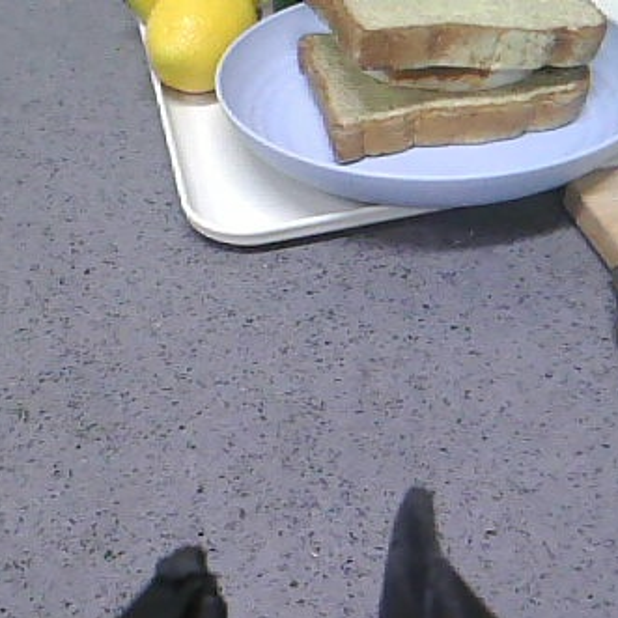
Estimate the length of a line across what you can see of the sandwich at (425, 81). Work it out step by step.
Actual size: about 14.3 cm
Edge pixels: (309, 81), (589, 81)
Apparent size = 589 - 309 = 280 px
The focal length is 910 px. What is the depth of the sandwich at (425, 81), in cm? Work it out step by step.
Depth = focal length * actual size / apparent size = 910 * 14.3 / 280 = 46.5 cm
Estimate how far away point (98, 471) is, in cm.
35.4
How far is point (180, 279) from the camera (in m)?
0.43
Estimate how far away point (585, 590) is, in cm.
31.3
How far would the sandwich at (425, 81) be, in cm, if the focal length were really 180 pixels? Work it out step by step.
Depth = focal length * actual size / apparent size = 180 * 14.3 / 280 = 9.2 cm
